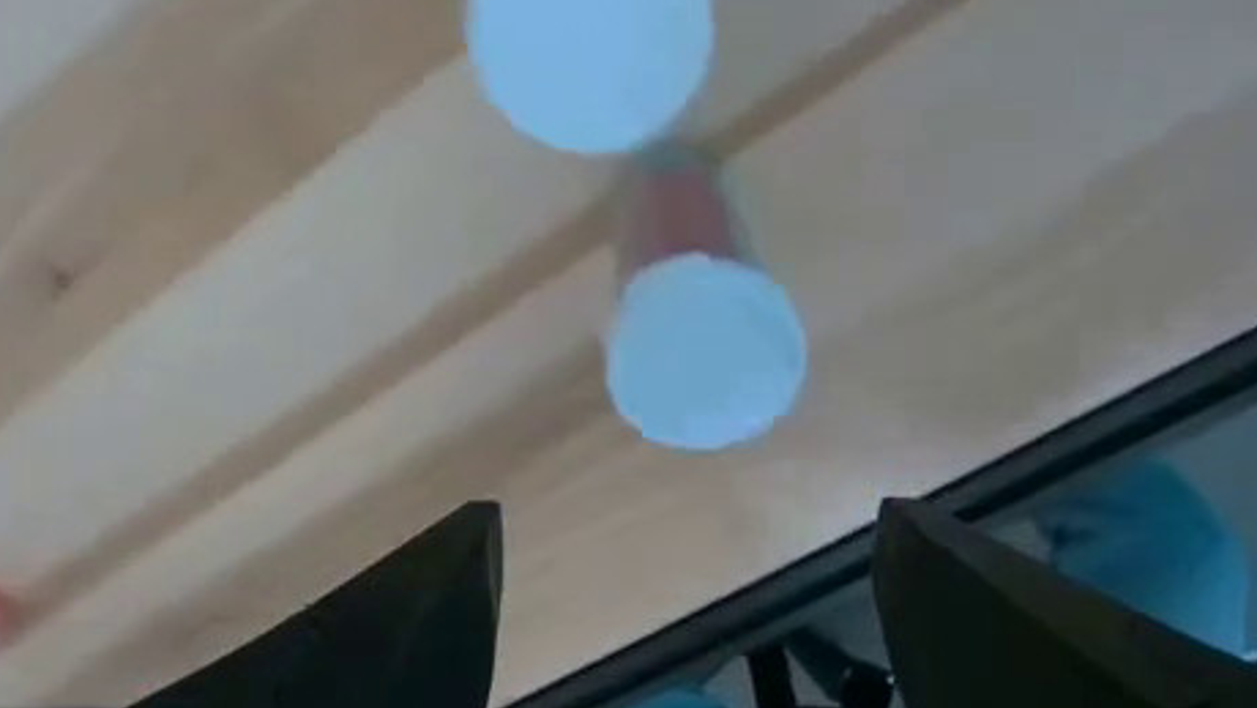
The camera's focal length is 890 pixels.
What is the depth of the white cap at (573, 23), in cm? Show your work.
True span ~ 2.5 cm
Edges: (465, 23), (711, 23)
Span in the image = 711 - 465 = 246 px
Depth = focal length * true span / span in the image = 890 * 2.5 / 246 = 9.0 cm
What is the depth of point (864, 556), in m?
0.228
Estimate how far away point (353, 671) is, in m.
0.064
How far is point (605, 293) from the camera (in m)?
0.180
